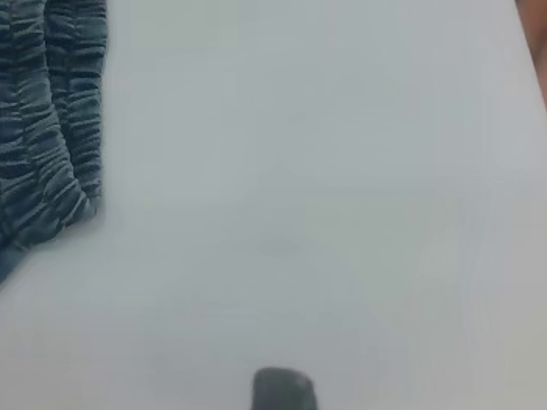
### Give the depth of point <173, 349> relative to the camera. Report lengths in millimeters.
approximately 441mm

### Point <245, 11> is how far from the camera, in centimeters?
approximately 55.0cm

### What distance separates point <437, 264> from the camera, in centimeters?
approximately 47.2cm

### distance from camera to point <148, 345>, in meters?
approximately 0.441m

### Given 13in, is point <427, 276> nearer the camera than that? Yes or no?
no

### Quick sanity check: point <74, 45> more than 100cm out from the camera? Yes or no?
no

